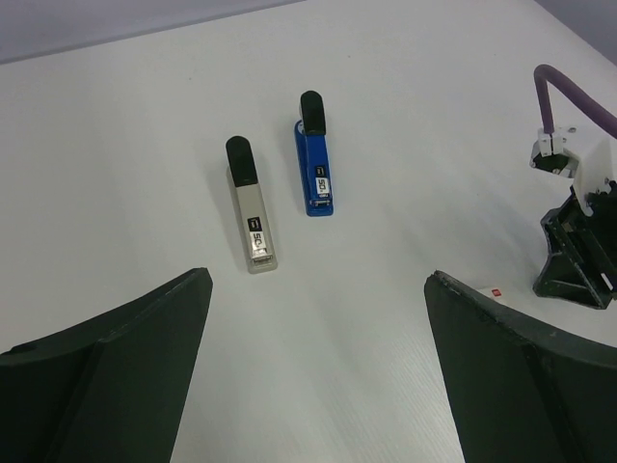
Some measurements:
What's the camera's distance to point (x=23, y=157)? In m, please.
Around 0.455 m.

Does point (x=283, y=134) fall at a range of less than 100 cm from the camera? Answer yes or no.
yes

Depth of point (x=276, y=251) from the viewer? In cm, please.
Roughly 42.4 cm from the viewpoint.

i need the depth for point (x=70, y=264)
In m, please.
Approximately 0.395 m.

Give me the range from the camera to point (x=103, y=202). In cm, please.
Estimated at 43.4 cm.

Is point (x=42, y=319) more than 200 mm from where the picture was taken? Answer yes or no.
yes

